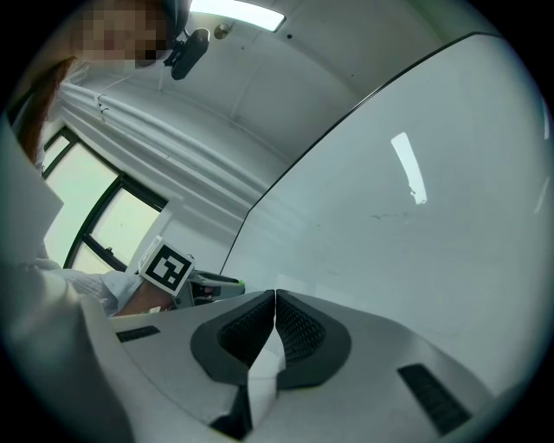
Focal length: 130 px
Operator: Camera-to-spot at (256, 127) range? No need to be exact. Say it as you would aloud.
Robot: One hundred sixty-one centimetres.
Operator: How far into the scene is the spot at (222, 293), counting from the camera? No need to be exact. Say it as you would aloud.
Robot: Twenty-two centimetres.
Operator: At what distance from the camera does the spot at (217, 144) appear? No need to be exact. Say it as you would aloud.
Robot: One hundred fifty centimetres.
Operator: I'd like to know the distance between the spot at (282, 250) and the spot at (256, 127). No need to be exact. Say it as you would aloud.
Robot: Two hundred centimetres.
Operator: Need the closer of the spot at (269, 146) and the spot at (283, 266) to the camera.
Robot: The spot at (283, 266).
Operator: Find the real distance, not the image one, between the spot at (283, 266) and the spot at (222, 293). No need to be exact. Say it as you would aloud.
Robot: Thirteen centimetres.
